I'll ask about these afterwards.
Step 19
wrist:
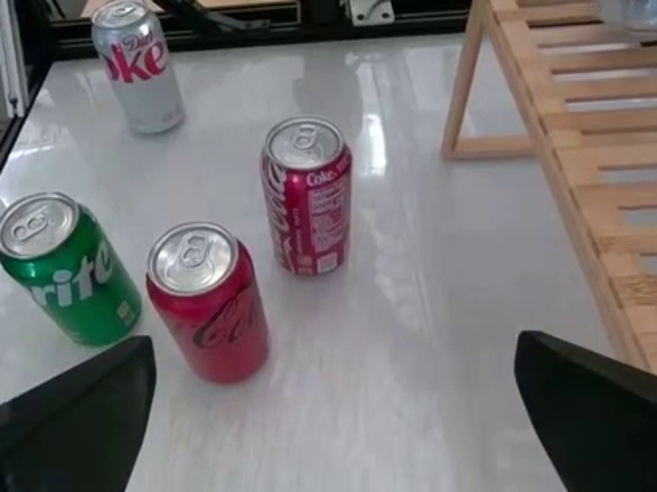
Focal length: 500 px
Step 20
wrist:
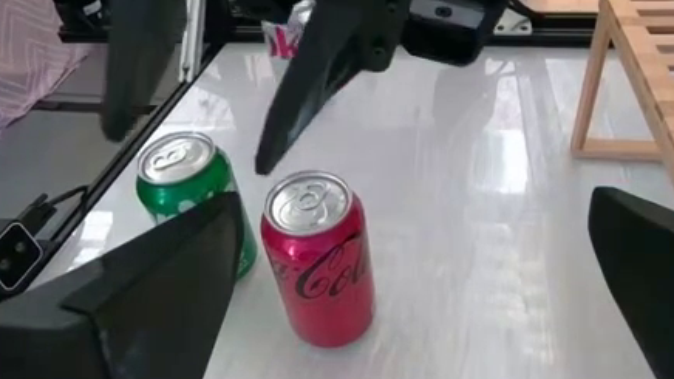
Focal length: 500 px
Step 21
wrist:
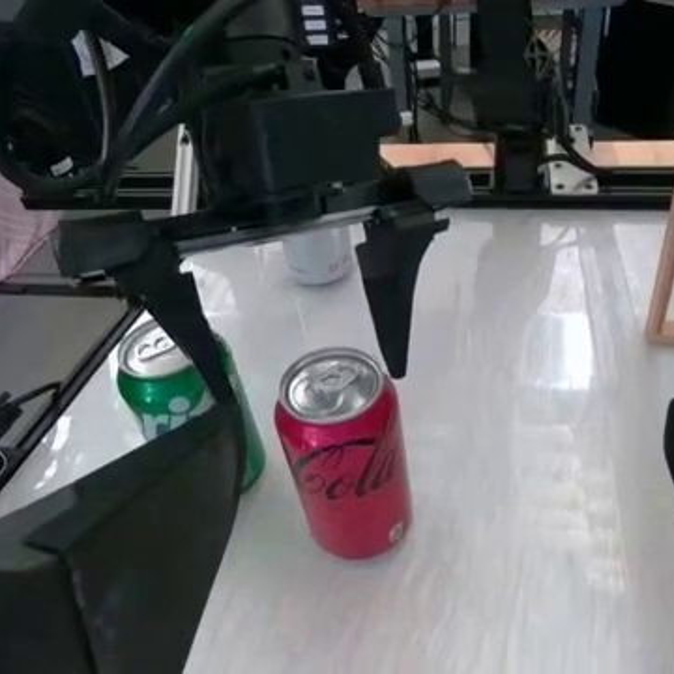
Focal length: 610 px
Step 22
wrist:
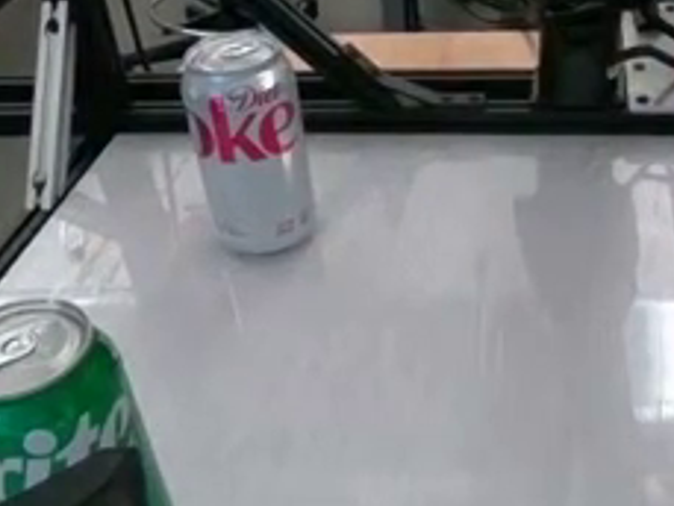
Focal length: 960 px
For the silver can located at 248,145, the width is 0.064 m.
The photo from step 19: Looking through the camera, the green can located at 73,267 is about 0.323 m away.
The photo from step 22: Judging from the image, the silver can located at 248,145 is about 0.131 m long.
